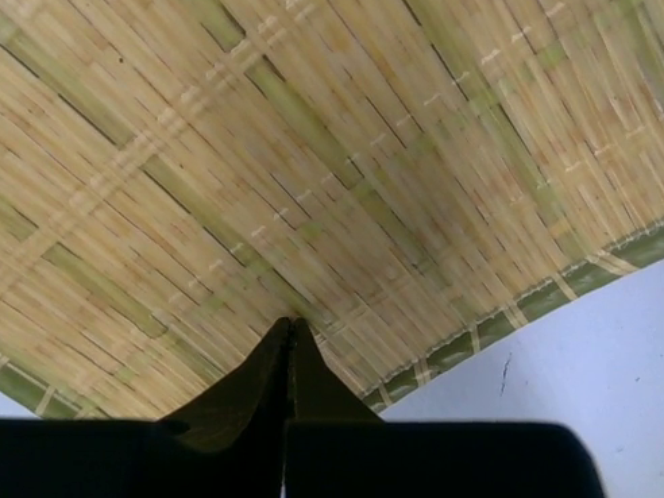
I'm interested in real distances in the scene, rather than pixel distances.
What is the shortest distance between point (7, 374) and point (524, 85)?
0.525ft

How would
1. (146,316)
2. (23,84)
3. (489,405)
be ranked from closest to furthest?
(23,84), (146,316), (489,405)

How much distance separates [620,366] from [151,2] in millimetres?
170

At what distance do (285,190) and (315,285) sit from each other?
29 mm

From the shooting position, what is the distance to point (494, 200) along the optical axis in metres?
0.141

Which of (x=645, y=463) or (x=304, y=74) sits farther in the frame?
(x=645, y=463)

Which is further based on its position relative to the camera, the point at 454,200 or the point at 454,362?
the point at 454,362

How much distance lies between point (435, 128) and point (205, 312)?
0.078 m

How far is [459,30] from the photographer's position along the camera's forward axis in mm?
124

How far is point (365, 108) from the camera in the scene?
12.9 cm

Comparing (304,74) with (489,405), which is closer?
(304,74)

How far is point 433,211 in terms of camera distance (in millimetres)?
141

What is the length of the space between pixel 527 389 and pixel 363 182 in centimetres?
9.0

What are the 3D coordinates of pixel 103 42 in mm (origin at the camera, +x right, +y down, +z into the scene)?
(-52, -47, 118)

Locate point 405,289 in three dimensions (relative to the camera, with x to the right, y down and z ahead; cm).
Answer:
(2.1, 1.1, 15.0)

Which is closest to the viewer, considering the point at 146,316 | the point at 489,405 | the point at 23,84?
the point at 23,84

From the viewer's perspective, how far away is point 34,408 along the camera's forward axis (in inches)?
5.94

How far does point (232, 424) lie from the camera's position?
0.075 meters

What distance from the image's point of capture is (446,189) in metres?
0.139

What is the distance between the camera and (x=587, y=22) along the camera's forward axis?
0.125 m

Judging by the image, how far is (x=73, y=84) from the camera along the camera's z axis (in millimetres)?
121

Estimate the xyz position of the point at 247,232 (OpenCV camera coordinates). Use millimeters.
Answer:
(-22, -4, 138)
